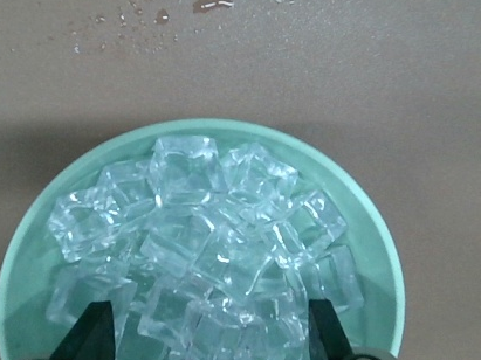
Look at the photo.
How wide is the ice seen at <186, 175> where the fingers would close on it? Roughly 2.5 centimeters.
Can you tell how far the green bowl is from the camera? 15.4 centimeters or so.
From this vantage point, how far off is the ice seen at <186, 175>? 16.3 centimeters, roughly.
